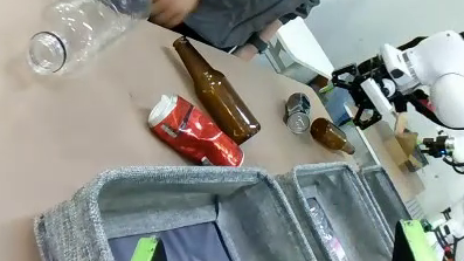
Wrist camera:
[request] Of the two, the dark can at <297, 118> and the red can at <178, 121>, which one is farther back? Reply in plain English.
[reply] That would be the dark can.
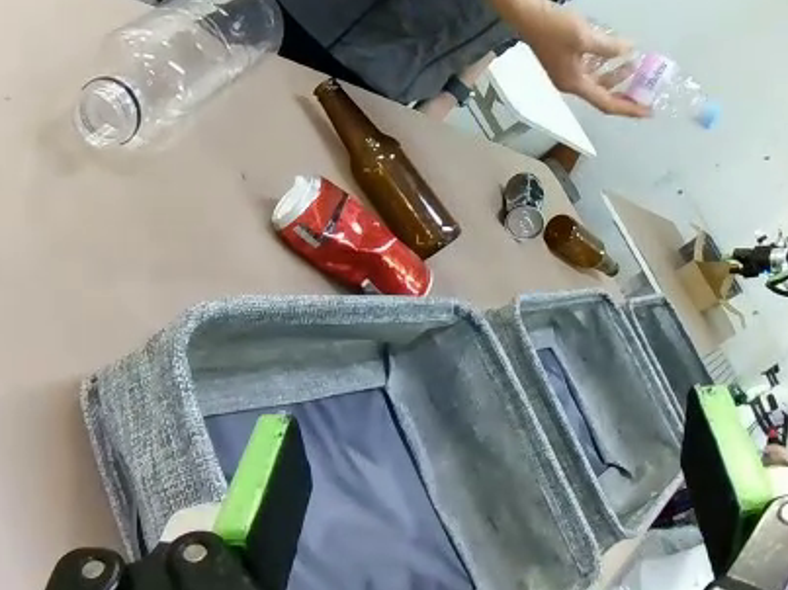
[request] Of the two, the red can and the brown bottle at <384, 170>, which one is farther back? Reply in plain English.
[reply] That would be the brown bottle.
